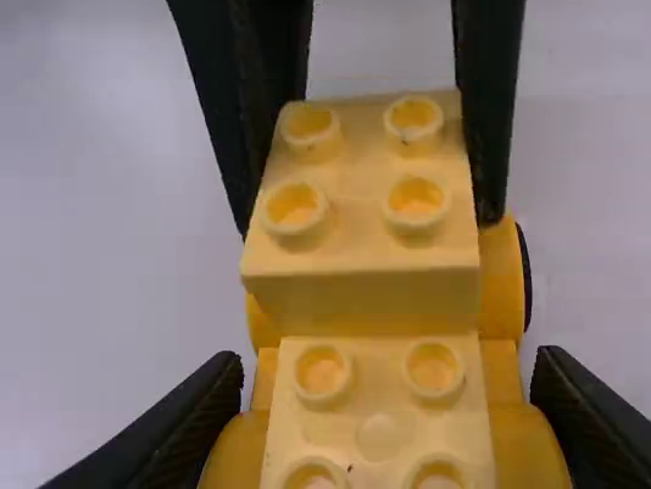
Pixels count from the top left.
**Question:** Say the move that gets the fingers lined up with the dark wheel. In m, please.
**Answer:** right by 0.029 and up by 0.017

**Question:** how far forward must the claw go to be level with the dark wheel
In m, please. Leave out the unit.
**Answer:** 0.021

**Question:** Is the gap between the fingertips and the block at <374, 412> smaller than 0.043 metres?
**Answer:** Yes.

